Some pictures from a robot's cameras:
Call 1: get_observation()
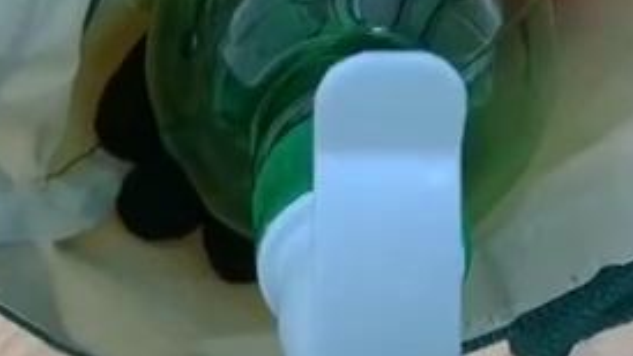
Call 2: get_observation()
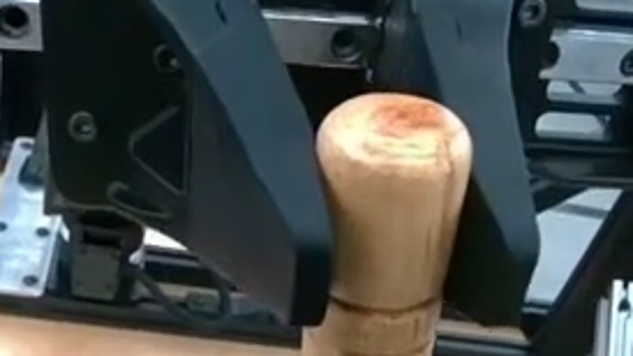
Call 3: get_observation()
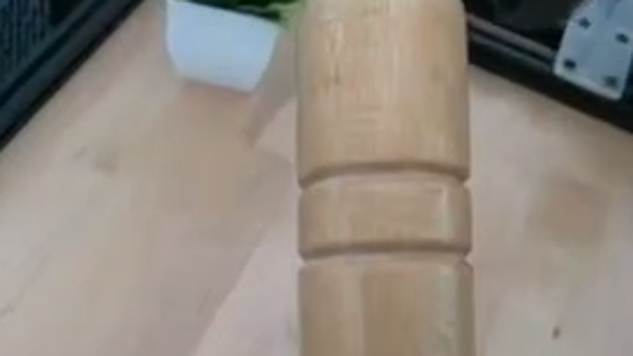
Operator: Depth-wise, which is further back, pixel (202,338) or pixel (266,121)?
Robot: pixel (266,121)
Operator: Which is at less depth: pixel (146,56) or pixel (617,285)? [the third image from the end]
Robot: pixel (617,285)
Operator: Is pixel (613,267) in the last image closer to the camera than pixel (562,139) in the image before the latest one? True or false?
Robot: false
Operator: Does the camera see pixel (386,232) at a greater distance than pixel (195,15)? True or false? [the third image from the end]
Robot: false
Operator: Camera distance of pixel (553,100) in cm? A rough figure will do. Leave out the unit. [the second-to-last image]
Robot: 17
